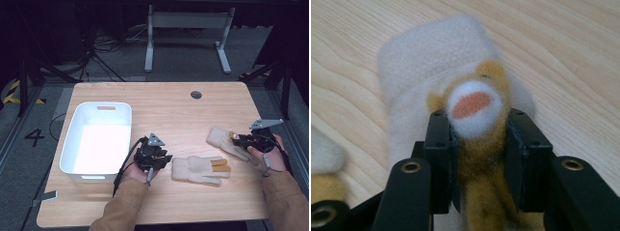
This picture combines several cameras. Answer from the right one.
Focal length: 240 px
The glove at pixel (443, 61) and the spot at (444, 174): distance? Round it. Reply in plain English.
That's roughly 7cm.
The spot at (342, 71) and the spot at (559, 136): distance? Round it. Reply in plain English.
That's roughly 15cm.
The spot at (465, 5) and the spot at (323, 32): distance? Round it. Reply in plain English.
That's roughly 12cm.
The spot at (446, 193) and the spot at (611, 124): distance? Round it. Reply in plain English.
That's roughly 13cm.
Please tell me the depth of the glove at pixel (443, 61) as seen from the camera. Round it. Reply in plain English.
About 12cm.
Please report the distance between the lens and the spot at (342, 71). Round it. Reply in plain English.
Estimated at 17cm.
